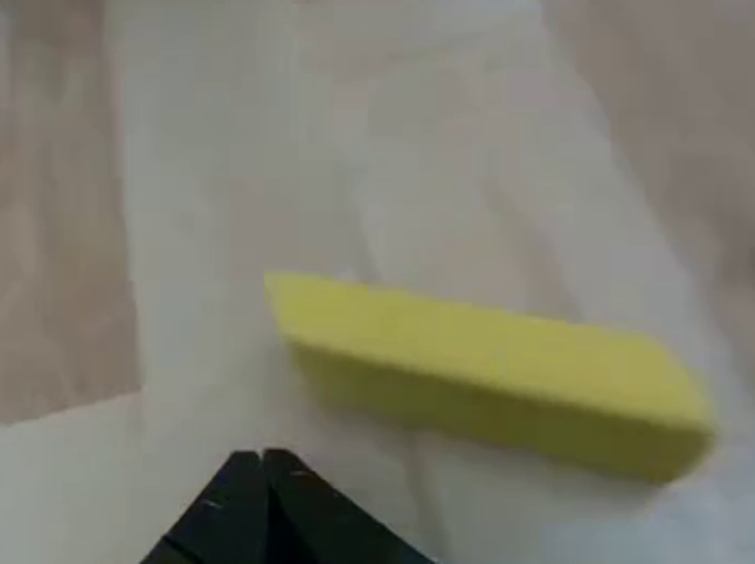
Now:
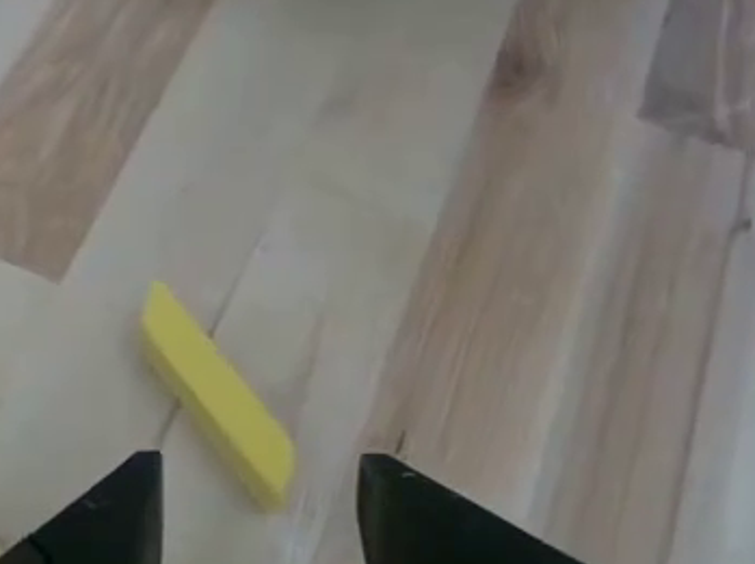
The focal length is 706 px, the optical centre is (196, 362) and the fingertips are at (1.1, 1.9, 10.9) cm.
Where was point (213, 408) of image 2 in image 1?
[477, 374]
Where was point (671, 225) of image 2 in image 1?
out of view
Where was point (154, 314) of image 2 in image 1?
[297, 312]
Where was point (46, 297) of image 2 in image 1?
[139, 409]
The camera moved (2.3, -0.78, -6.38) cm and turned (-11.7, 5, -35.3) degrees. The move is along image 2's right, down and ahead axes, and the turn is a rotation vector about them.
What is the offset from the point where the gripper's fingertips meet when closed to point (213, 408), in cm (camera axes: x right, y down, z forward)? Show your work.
Match in image 1: (477, 374)
Lens distortion: small
Without the rotation = (477, 374) rotated by (11.7, -5, 35.3) degrees = (396, 377)
Parallax in x = 396 - 213 = 183 px
Pixels from centre = 396 - 196 = 200 px
Depth = (focal length × move right - pixels from centre × move ahead) / parallax = (706 × 2.3 - 200 × (-6.38)) / 183 = (1623.8 - (-1276)) / 183 = 2899.8 / 183 = 15.8 cm
Right of the camera = (x - centre x) × depth / focal length = (213 - 196) × 15.8 / 706 = 0.4 cm
Down from the camera = (y - centre y) × depth / focal length = (408 - 362) × 15.8 / 706 = 1.0 cm
From the fingertips = (right, down, depth) - fingertips = (0.4, 1.0, 15.8) - (1.1, 1.9, 10.9) = (-0.7, -0.9, 4.9) cm
If I closed now, would that point be between the fingertips? no
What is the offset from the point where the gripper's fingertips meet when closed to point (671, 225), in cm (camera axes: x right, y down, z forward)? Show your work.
Match in image 1: out of view, so can't triangulate
Estimated depth ≈ 19.5 cm
Right of the camera ≈ 13.3 cm
Down from the camera ≈ -3.8 cm
From the fingertips = (right, down, depth) - fingertips = (13.3, -3.8, 19.5) - (1.1, 1.9, 10.9) = (12.2, -5.7, 8.6) cm
If I closed now, would that point be between the fingertips? no
